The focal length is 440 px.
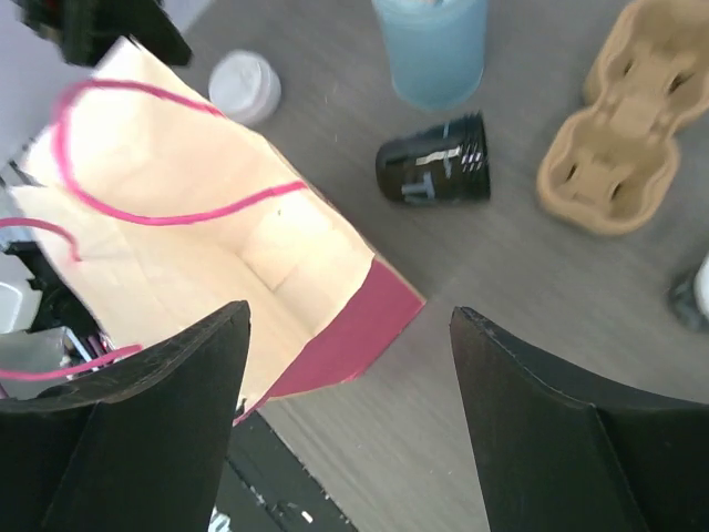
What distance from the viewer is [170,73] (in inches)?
10.04

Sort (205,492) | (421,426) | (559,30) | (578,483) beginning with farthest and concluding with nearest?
(559,30)
(421,426)
(205,492)
(578,483)

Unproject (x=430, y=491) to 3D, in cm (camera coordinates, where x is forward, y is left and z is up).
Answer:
(42.1, -7.3, -22.1)

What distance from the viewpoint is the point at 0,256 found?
390 mm

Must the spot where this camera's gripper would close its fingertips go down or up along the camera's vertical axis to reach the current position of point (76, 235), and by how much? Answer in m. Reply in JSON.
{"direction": "up", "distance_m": 0.037}

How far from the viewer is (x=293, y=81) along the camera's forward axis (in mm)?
542

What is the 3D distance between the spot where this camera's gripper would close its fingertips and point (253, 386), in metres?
0.102

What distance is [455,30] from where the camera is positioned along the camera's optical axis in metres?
0.385

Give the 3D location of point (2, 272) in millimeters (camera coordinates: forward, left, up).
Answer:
(378, 311, -6)

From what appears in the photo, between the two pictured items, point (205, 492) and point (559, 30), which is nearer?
point (205, 492)

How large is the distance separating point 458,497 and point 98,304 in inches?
14.11

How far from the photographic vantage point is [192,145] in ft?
0.984

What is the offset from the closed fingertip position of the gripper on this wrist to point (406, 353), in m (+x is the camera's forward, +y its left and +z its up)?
(0.301, -0.055, -0.073)

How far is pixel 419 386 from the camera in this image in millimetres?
442

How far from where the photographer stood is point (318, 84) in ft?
1.748

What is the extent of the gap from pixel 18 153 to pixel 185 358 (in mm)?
729

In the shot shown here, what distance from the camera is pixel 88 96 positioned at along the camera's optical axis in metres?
0.267

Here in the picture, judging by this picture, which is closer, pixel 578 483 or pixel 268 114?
pixel 578 483

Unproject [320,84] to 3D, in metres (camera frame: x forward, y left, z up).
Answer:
(0.532, 0.044, 0.222)

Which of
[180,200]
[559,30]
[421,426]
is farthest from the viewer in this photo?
[559,30]

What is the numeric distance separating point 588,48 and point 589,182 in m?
0.161

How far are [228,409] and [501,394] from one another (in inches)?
2.85

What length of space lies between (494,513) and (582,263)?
38.4cm

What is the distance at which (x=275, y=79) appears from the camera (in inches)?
21.16

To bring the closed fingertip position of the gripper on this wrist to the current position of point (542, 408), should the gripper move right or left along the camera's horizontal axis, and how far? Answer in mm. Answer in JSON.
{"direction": "right", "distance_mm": 34}

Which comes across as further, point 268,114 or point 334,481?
point 268,114

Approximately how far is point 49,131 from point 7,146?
1.544 ft
